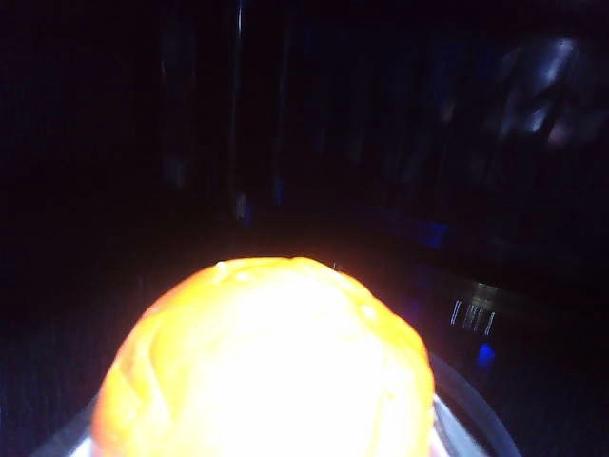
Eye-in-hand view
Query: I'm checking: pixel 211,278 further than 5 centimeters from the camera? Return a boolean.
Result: true
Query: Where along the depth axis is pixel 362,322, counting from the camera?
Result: Its depth is about 8.9 centimeters.
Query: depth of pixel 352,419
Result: Pixel 352,419 sits about 7.4 centimeters away.
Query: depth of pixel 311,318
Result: Roughly 8.5 centimeters.
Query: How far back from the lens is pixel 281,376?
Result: I'd say 7.6 centimeters.
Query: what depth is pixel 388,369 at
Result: Pixel 388,369 sits about 8.3 centimeters away.
